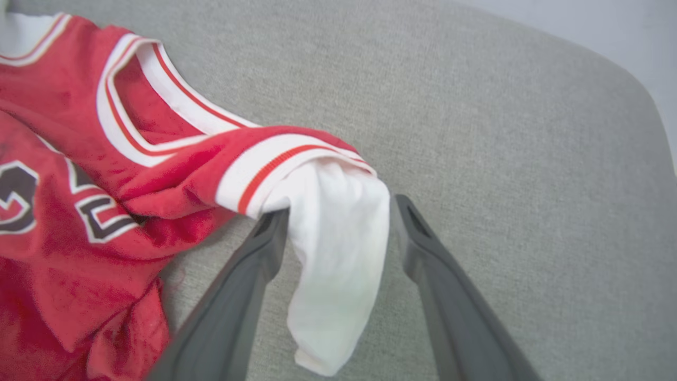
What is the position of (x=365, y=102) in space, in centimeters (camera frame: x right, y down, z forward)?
(2.2, -6.7, 20.2)

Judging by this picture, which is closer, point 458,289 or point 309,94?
point 458,289

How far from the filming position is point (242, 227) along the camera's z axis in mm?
165

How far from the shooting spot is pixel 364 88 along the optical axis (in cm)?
20.7

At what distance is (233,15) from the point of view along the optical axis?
0.221m

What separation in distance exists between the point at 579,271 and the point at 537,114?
0.134 meters

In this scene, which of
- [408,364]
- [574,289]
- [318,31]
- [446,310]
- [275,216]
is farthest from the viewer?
[318,31]

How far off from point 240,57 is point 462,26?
218 millimetres

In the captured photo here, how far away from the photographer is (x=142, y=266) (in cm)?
13.7

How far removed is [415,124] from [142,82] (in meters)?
0.209

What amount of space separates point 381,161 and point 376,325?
10.9 cm

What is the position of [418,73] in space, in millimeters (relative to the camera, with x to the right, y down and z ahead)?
(70, -98, 220)

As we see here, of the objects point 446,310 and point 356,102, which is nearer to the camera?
point 446,310

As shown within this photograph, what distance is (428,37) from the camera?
0.239m

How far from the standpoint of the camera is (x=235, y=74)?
199 mm

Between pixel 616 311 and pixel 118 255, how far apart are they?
32.9cm

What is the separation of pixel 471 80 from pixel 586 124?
0.119 metres

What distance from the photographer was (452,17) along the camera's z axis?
0.258 metres

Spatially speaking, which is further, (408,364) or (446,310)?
(408,364)

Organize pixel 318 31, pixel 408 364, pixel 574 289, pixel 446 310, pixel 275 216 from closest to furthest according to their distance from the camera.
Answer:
pixel 446 310, pixel 275 216, pixel 408 364, pixel 574 289, pixel 318 31

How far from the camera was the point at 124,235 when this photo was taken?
0.127 m

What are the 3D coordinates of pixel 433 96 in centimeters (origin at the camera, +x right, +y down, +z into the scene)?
(8.0, -7.6, 21.3)

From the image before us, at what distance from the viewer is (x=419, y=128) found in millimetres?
201
